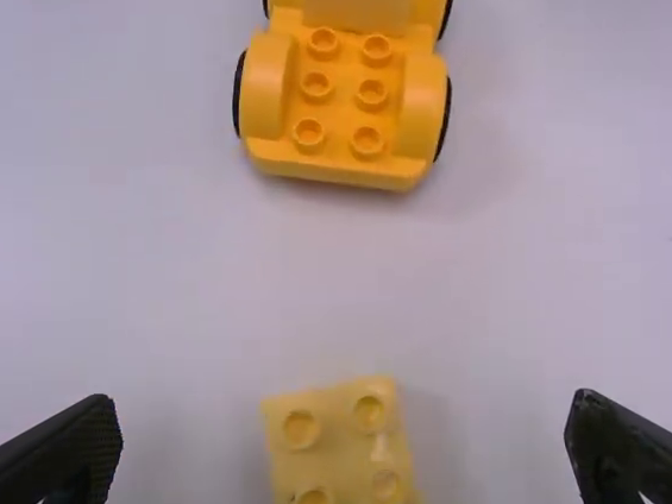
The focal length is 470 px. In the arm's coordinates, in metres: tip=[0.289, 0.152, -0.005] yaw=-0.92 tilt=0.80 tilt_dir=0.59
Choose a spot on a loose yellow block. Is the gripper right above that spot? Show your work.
Loose yellow block: at (343, 458)
Spot straight below the gripper: (337, 418)
Offset right in the image ≈ 0.002 m
Offset up in the image ≈ -0.009 m
Image right, in the arm's axes = (cos(yaw), sin(yaw)) = (cos(-0.92), sin(-0.92)) = (0.606, -0.796)
Image up, in the arm's axes = (-sin(yaw), cos(yaw)) = (0.796, 0.606)
Move = offset right × image right + offset up × image up = 0.002 × (0.606, -0.796) + (-0.009) × (0.796, 0.606) = (-0.006, -0.007) m
Target = tip + move = (0.289, 0.152) + (-0.006, -0.007) = (0.283, 0.145) m
Length of the move = √((-0.006)² + (-0.007)²) = 0.009 m
Lined up (within 0.02 m)? 0.009 < 0.02, so yes
